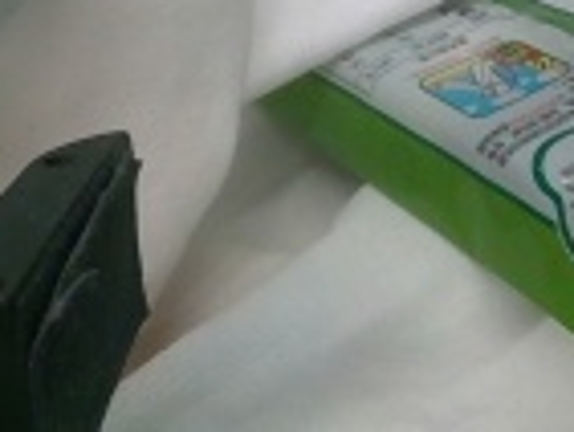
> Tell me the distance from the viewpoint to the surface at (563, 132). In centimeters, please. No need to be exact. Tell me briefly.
The camera is separated from the surface at (563, 132) by 16 cm.
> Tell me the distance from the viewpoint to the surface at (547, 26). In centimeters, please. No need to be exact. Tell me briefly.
The camera is separated from the surface at (547, 26) by 19 cm.
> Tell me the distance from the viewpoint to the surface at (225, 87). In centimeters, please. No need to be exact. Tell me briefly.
The camera is separated from the surface at (225, 87) by 17 cm.
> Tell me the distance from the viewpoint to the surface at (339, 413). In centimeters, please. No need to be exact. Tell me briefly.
The camera is separated from the surface at (339, 413) by 17 cm.
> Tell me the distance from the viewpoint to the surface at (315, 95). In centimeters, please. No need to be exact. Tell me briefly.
The camera is separated from the surface at (315, 95) by 20 cm.
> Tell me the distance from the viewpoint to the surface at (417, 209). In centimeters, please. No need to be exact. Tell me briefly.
The camera is separated from the surface at (417, 209) by 18 cm.
